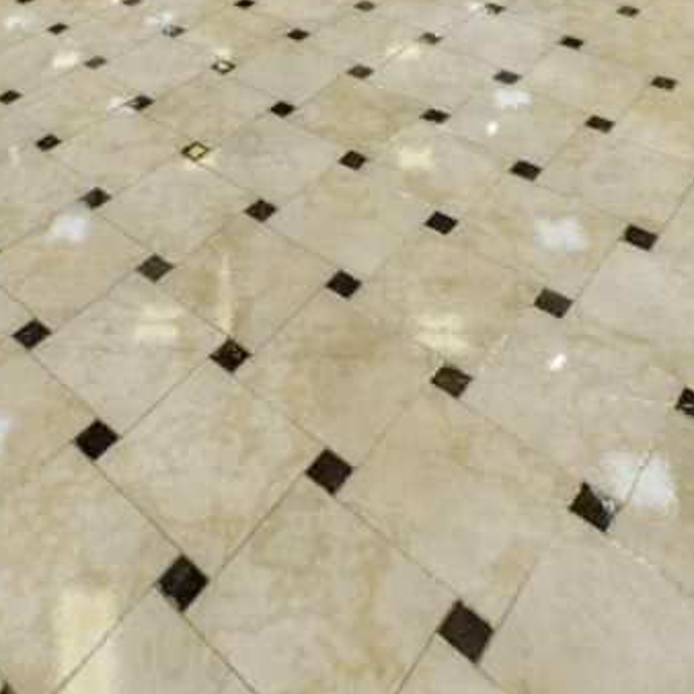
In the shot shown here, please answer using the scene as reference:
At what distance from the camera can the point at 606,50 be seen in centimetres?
300

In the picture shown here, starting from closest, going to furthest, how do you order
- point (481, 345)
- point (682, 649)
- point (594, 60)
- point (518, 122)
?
point (682, 649) → point (481, 345) → point (518, 122) → point (594, 60)

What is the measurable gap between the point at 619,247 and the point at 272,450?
52.3 inches

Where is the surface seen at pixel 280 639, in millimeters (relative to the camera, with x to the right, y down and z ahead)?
(-160, 617, 1541)

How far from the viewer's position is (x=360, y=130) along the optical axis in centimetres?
259

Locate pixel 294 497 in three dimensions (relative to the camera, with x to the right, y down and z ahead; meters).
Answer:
(-0.14, 0.36, 1.72)

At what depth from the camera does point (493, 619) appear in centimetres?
161

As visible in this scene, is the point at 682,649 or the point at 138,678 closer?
the point at 138,678

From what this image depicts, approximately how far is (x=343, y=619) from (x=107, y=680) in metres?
0.52

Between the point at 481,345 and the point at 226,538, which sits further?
the point at 481,345

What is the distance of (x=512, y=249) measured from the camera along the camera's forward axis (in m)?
2.25

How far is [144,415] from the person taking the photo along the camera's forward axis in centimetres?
181

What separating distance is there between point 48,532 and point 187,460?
1.24ft

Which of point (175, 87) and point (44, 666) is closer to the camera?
point (44, 666)

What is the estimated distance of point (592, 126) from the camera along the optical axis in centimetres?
266

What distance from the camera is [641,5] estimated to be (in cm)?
325

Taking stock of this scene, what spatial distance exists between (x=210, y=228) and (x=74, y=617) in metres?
1.24

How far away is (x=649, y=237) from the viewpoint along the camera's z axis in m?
2.32

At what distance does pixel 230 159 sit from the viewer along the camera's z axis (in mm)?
2448

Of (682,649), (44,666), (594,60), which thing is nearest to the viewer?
(44,666)

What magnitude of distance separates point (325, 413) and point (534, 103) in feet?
5.56

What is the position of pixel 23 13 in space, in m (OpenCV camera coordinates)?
(-1.73, -1.78, 3.06)

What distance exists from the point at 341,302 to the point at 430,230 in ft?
1.46
